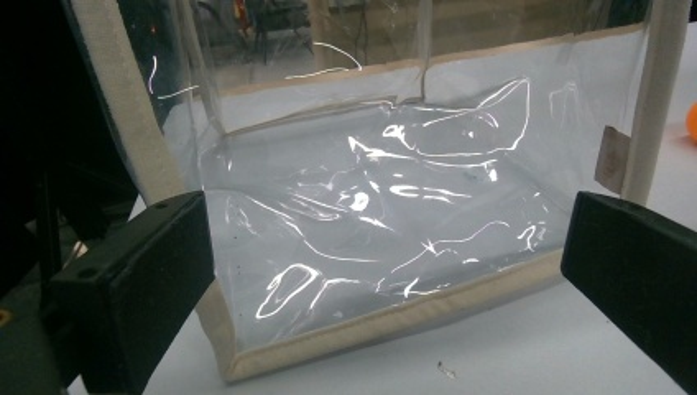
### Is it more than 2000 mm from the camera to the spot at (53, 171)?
Nope

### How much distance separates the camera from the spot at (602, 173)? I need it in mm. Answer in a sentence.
The camera is separated from the spot at (602, 173) by 182 mm.

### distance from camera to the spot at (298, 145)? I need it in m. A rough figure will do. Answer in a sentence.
In camera coordinates, the spot at (298, 145) has a depth of 0.30 m.

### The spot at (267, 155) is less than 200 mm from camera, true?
Nope

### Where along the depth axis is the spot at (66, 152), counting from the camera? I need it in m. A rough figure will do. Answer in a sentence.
Seen from the camera, the spot at (66, 152) lies at a depth of 1.07 m.

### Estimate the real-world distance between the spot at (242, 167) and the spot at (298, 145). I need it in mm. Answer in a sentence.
The distance from the spot at (242, 167) to the spot at (298, 145) is 50 mm.

